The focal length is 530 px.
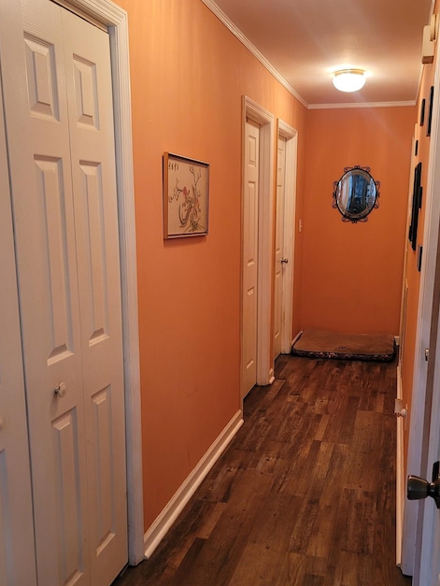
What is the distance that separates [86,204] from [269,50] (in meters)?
2.28

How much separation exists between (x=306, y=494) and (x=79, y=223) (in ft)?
5.96

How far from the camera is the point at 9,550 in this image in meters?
1.42

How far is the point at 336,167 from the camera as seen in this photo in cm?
555

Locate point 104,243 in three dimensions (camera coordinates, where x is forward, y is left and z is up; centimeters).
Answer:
(184, 39, 17)

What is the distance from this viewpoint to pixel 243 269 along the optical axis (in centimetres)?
359

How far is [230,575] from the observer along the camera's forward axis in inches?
81.6

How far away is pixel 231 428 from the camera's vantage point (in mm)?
3363

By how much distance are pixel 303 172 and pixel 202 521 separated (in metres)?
3.94

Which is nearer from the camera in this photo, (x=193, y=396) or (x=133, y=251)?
(x=133, y=251)

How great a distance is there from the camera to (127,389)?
6.67 feet

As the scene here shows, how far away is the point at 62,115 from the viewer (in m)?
1.60

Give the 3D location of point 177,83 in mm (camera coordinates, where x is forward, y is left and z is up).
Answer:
(2353, 178, 897)

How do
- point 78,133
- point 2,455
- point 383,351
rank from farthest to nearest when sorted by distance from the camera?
point 383,351 > point 78,133 > point 2,455

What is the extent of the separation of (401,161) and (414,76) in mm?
1342

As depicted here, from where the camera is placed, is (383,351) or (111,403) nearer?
(111,403)

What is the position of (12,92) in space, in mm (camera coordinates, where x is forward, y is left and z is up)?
(1402, 521, 502)

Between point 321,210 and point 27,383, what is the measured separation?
182 inches

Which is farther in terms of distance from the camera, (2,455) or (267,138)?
(267,138)

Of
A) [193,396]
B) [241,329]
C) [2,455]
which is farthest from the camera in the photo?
[241,329]

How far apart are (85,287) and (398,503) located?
1823 millimetres

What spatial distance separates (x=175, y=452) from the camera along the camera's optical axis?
249 centimetres

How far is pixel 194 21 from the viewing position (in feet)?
8.25
